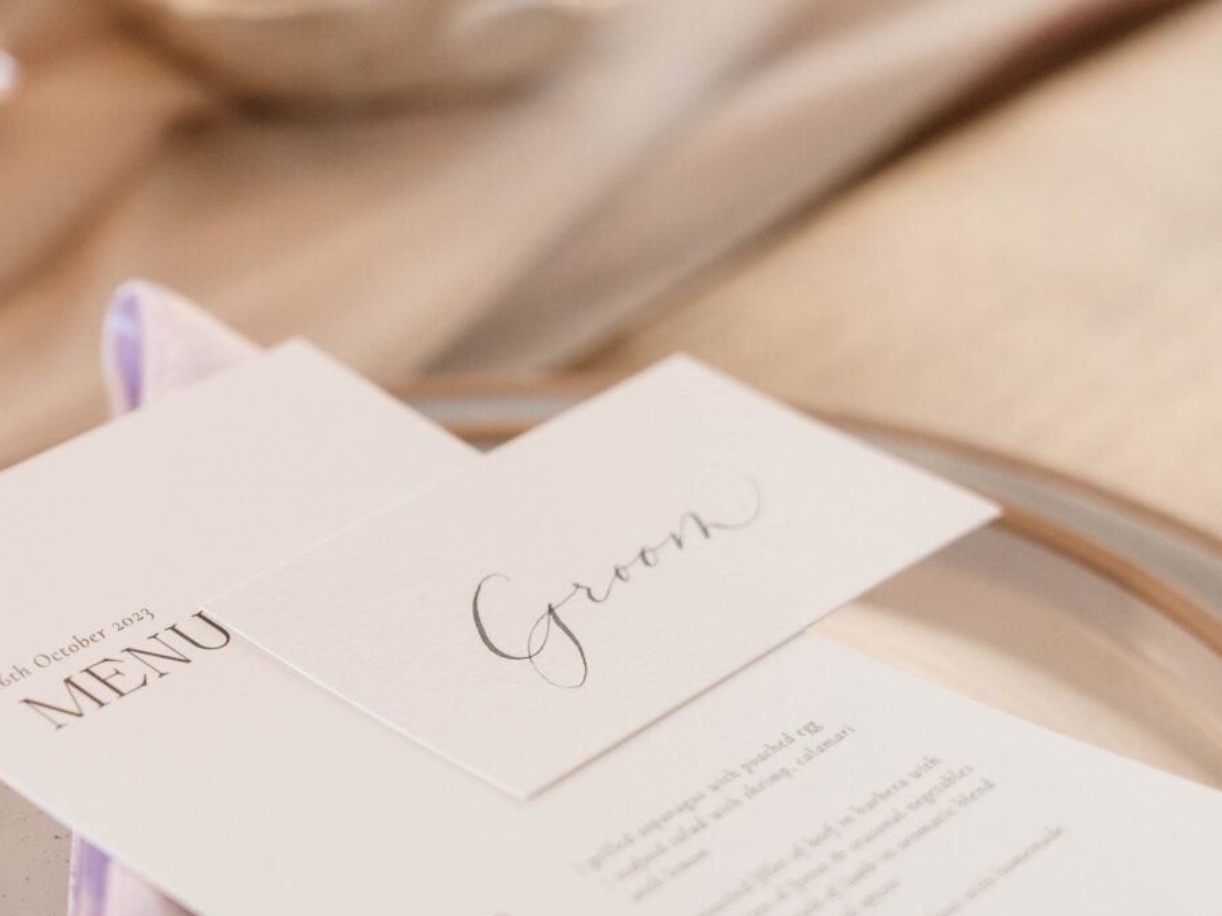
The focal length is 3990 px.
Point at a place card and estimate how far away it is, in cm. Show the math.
Position in the image: (600, 571)
Opposite edges: (275, 653), (983, 499)
Size in pixels = √((983 - 275)² + (653 - 499)²) = 725 px
Real size ≈ 8.8 cm
Distance = focal length × real size / size in pixels = 3990 × 8.8 / 725 = 48.4 cm
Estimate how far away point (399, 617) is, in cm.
47.6
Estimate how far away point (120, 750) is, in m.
0.46
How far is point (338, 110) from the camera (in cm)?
66.1
